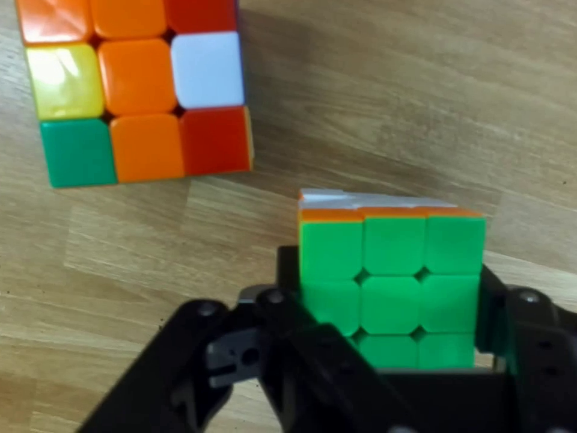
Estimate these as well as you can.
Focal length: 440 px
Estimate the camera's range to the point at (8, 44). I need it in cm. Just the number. 16.9
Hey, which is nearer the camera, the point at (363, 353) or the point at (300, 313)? point at (300, 313)
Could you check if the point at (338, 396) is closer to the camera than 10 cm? Yes
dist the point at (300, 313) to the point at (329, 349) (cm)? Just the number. 2.2
